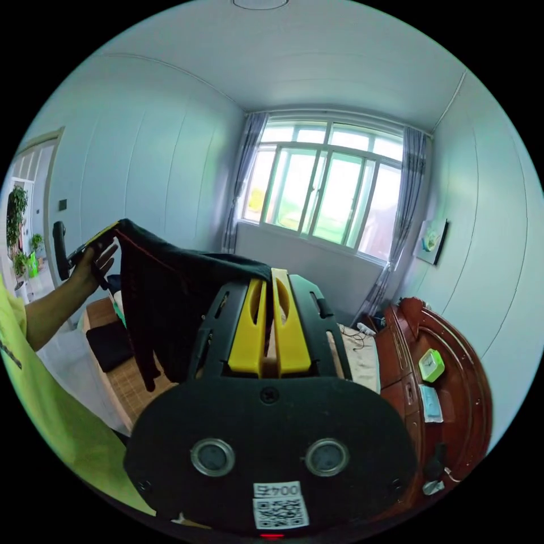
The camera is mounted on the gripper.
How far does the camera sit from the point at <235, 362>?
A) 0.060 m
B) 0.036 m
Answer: A)
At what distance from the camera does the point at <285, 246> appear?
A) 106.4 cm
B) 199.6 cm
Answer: B)
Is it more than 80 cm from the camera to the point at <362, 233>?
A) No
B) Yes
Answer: B)
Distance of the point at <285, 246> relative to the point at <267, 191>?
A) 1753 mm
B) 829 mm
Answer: B)
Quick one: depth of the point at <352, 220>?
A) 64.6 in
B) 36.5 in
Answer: A)
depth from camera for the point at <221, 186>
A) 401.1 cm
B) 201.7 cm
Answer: B)
